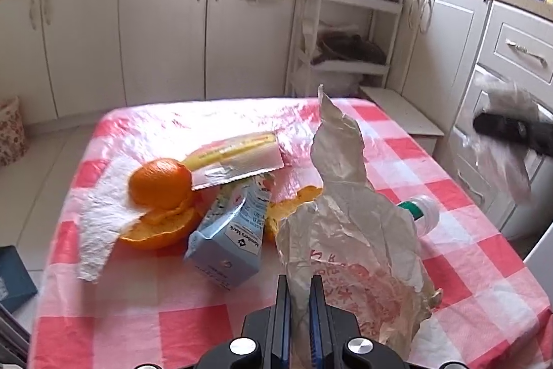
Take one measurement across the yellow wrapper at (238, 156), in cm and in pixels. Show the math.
True size: about 7.8 cm
Opposite edges: (190, 170), (279, 146)
Size in pixels = sqrt((279 - 190)^2 + (170 - 146)^2) = 92 px
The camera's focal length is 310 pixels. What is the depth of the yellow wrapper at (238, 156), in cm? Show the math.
Distance from the camera = focal length * true size / size in pixels = 310 * 7.8 / 92 = 26.3 cm
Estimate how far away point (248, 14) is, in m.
1.080
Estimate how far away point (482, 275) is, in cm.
27.5
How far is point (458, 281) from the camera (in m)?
0.270
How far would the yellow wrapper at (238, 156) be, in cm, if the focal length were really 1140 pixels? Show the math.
Distance from the camera = focal length * true size / size in pixels = 1140 * 7.8 / 92 = 96.7 cm
